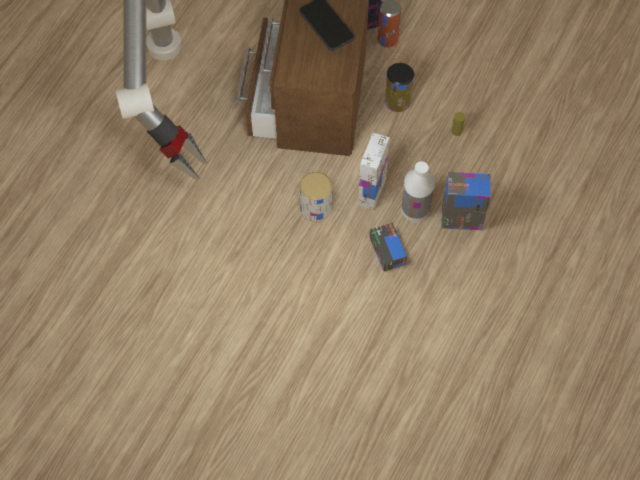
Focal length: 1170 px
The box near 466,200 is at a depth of two hundred sixty-two centimetres.
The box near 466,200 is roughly ten centimetres across.
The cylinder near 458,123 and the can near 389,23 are thirty-one centimetres apart.
